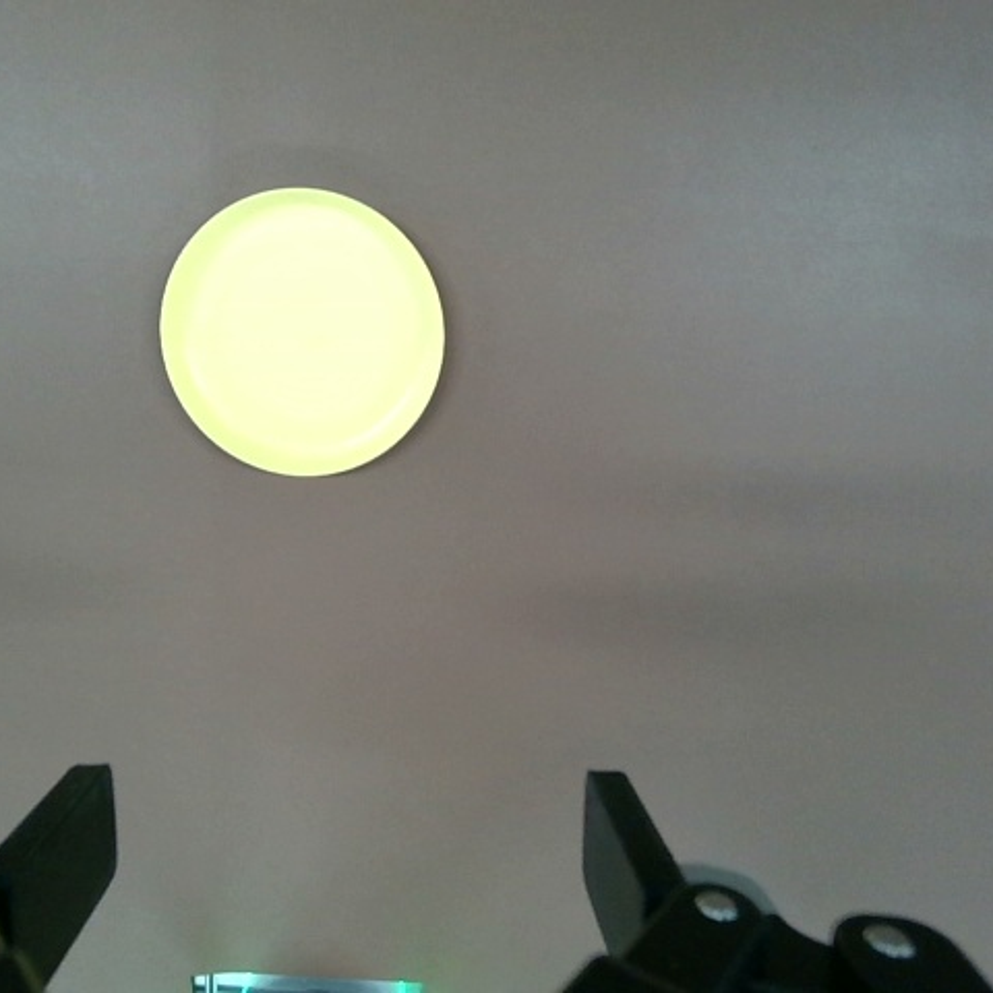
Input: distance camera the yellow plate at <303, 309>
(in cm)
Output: Around 53.1 cm.
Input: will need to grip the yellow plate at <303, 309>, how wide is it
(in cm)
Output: Around 18.5 cm.
